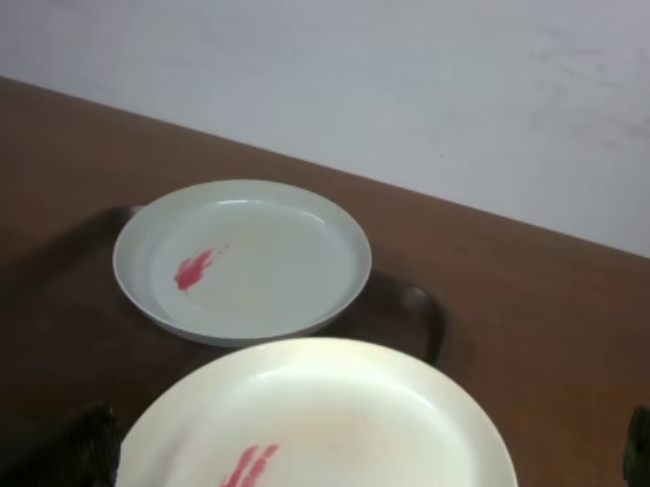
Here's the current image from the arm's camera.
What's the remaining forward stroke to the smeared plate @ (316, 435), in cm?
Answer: 14.7 centimeters along the approach axis.
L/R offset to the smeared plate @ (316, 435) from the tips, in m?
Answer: 0.029 meters left to line up with the smeared plate @ (316, 435).
